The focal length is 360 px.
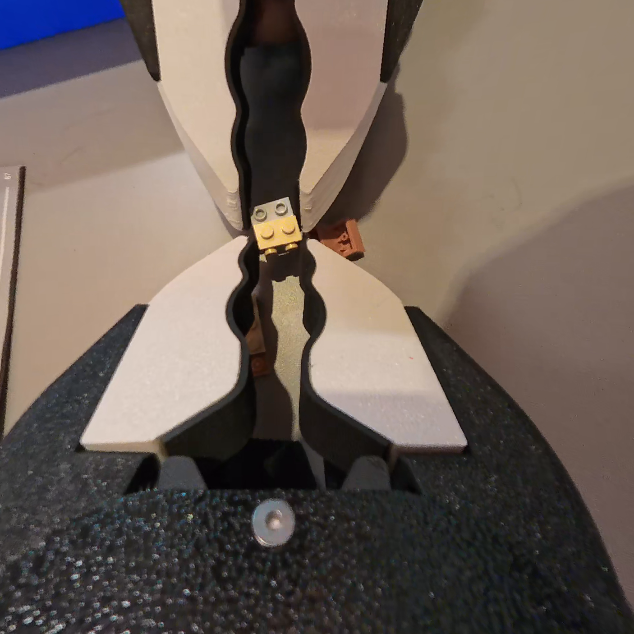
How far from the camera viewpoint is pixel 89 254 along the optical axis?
15.0 centimetres

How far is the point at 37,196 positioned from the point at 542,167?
0.762 feet

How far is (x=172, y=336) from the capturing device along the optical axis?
8.1 centimetres

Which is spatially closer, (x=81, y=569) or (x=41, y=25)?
(x=81, y=569)

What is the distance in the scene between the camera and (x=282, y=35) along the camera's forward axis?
0.419ft

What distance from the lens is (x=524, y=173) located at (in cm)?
16.6

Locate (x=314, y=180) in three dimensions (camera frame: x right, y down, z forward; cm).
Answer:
(-0.2, -4.6, 11.7)

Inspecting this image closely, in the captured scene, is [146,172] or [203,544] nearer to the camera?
[203,544]

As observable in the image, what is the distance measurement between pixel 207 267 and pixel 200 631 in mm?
80

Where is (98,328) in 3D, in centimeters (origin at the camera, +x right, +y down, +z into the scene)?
(-9.4, 0.4, 14.6)

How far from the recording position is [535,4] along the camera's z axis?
180 mm

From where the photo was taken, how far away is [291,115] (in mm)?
165

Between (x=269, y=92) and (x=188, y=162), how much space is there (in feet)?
0.18

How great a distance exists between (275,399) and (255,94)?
5.66 inches

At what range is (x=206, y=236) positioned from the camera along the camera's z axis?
15.4 cm

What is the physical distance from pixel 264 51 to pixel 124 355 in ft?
0.57

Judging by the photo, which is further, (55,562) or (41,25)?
(41,25)

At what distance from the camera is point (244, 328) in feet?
0.34

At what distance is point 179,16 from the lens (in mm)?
92

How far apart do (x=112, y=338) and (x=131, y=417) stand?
0.02 m

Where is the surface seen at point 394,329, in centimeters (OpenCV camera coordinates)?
(1.8, 0.2, 9.0)
